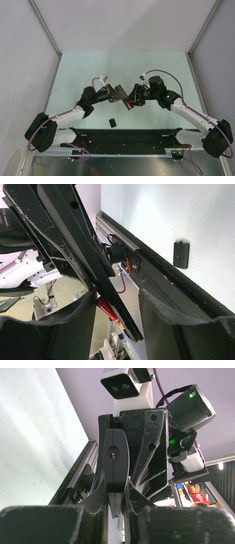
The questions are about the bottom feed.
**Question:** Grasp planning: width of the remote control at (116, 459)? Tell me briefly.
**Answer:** Maybe 1.5 cm.

